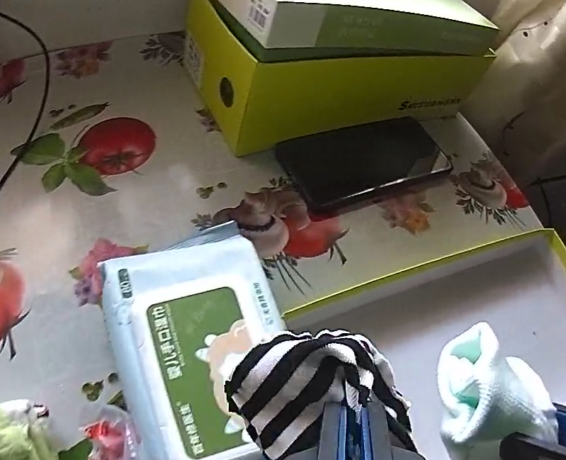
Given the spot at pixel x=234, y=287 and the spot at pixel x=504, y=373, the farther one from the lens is the spot at pixel x=234, y=287.
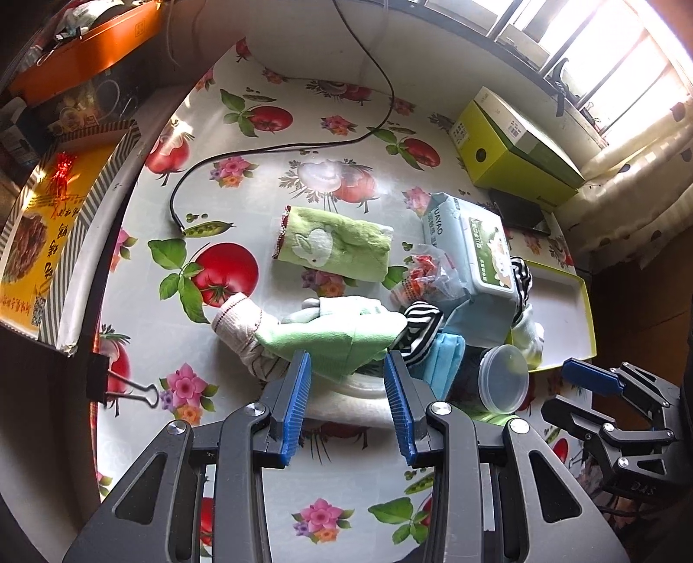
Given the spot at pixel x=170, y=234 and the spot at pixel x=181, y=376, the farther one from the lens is the spot at pixel x=170, y=234.
